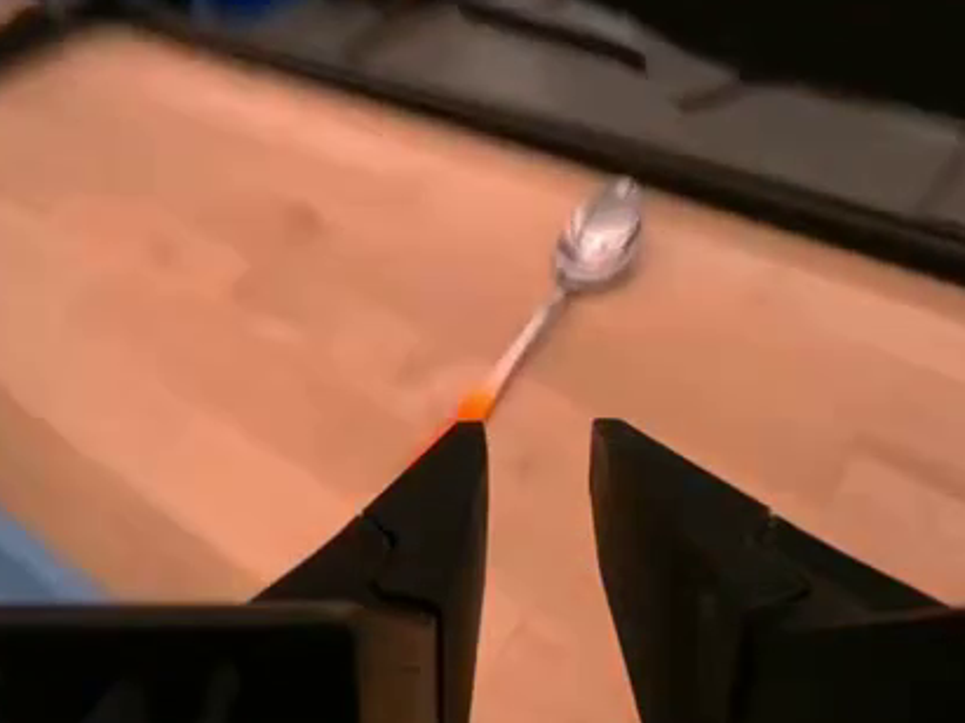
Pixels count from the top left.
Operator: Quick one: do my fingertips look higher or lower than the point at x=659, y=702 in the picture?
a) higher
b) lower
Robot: a) higher
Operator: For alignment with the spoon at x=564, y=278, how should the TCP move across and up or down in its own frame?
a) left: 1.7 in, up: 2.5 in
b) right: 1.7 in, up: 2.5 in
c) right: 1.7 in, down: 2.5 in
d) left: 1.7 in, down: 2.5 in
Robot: c) right: 1.7 in, down: 2.5 in
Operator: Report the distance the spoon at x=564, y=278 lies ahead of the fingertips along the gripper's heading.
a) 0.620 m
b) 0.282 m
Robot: b) 0.282 m
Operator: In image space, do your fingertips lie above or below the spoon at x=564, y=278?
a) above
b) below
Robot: b) below
